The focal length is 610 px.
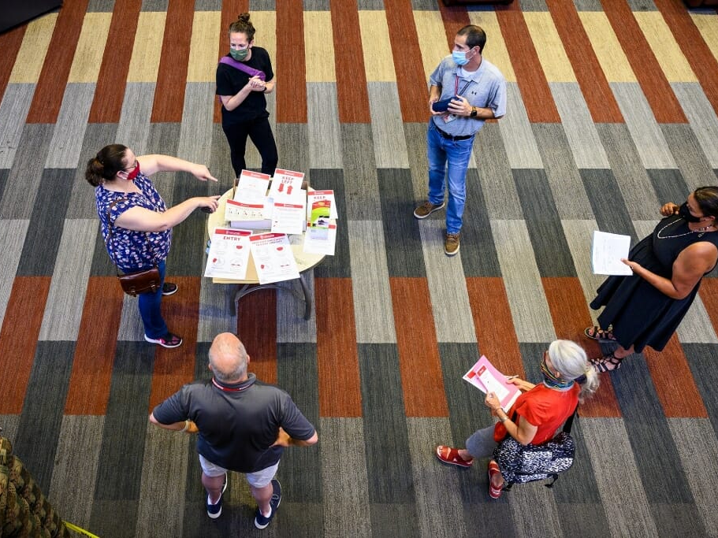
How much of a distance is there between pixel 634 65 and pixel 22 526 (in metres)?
6.22

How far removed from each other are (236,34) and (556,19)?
4.09m

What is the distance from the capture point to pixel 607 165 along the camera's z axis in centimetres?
522

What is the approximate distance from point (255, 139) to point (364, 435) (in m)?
2.24

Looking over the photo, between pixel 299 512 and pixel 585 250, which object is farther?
pixel 585 250

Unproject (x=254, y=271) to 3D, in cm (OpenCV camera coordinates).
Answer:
(-63, 1, 364)

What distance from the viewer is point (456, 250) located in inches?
182

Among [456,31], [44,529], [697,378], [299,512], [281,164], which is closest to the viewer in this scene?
[44,529]

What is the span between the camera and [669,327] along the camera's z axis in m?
3.71

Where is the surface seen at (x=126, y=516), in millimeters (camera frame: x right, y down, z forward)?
(-1306, 1390, 3412)

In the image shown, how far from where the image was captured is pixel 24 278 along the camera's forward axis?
14.1 feet

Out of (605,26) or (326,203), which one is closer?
(326,203)

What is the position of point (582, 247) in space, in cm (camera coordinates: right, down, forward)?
(172, -16, 470)

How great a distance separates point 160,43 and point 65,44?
2.94ft

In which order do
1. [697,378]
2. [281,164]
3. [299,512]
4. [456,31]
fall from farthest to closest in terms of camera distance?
[456,31] > [281,164] > [697,378] > [299,512]

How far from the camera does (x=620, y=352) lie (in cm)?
402

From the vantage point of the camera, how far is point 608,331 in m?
4.20

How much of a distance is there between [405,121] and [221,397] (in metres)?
3.56

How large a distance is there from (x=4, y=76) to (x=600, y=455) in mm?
5851

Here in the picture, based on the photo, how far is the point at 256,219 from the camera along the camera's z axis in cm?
373

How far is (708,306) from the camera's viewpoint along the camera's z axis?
175 inches

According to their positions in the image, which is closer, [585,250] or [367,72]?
[585,250]

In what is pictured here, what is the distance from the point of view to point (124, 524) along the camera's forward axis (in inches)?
133
